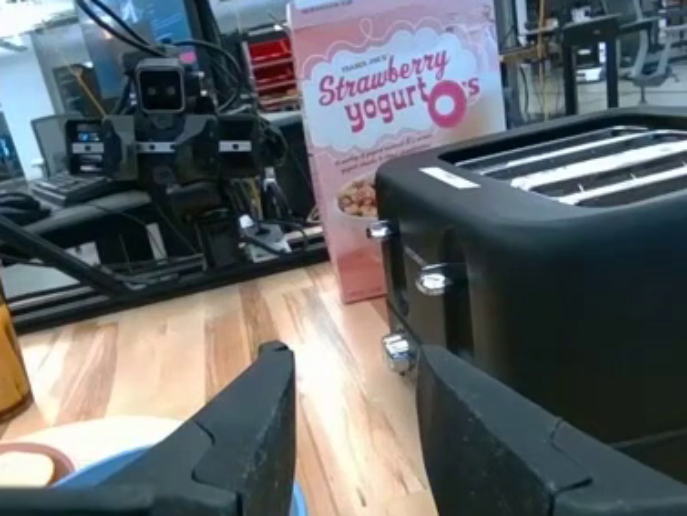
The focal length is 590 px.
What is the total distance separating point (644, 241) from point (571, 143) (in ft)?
0.822

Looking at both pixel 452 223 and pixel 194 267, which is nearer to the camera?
pixel 452 223

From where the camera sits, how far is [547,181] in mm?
365

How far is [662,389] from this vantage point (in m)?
0.271

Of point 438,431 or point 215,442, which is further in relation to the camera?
point 438,431

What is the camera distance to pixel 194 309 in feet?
2.403

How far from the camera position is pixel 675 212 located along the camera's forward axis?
25.2 centimetres

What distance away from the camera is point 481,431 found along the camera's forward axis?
0.258 ft

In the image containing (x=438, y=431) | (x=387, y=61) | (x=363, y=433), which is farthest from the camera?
(x=387, y=61)

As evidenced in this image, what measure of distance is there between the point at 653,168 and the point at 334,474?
27.5cm

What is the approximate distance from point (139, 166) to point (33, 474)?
1.009 feet

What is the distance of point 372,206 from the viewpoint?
0.626 m

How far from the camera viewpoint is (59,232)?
1.215m

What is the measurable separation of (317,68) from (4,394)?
0.436 meters

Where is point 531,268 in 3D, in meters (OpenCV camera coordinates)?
(0.078, 0.005, 0.255)

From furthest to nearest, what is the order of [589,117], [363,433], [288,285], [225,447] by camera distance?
[288,285], [589,117], [363,433], [225,447]

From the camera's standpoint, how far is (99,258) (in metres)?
1.236

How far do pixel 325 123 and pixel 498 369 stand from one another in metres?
0.377

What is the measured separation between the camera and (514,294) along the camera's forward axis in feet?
0.865

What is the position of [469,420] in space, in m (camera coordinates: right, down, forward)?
(0.017, 0.022, 0.082)

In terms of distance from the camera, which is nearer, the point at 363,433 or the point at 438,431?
the point at 438,431

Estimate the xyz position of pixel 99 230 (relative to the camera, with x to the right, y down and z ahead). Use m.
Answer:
(-0.549, -0.061, 1.284)

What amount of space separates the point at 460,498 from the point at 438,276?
0.739ft
